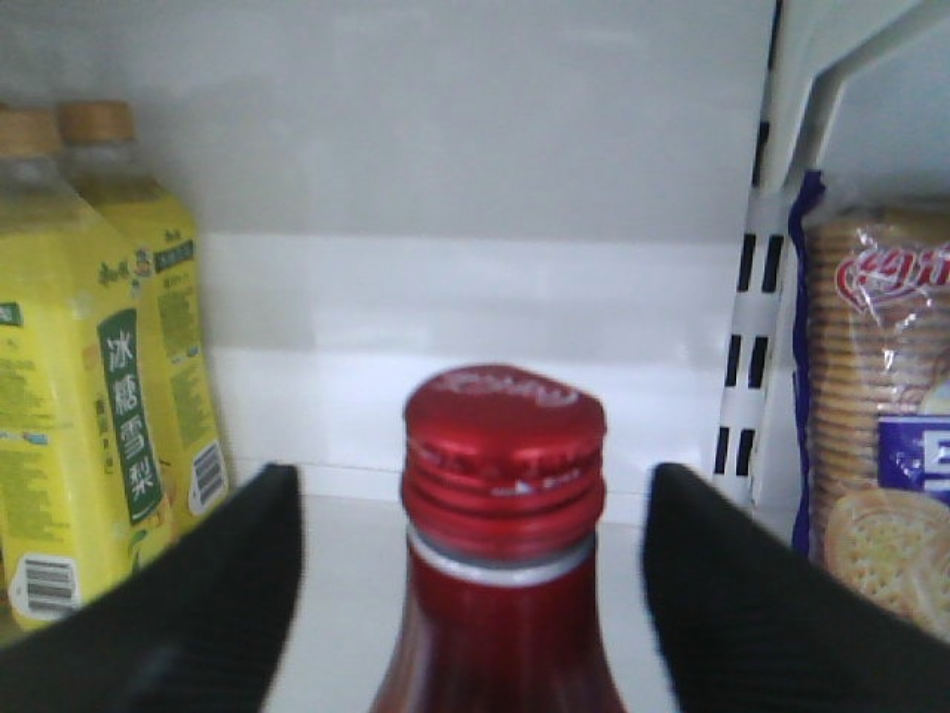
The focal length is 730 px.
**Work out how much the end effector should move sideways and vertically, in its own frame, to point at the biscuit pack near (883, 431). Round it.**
You'd move 15 centimeters right and 5 centimeters down.

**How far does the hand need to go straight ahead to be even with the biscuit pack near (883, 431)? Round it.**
Looks like 13 centimeters.

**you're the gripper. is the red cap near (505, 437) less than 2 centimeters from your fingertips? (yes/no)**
No

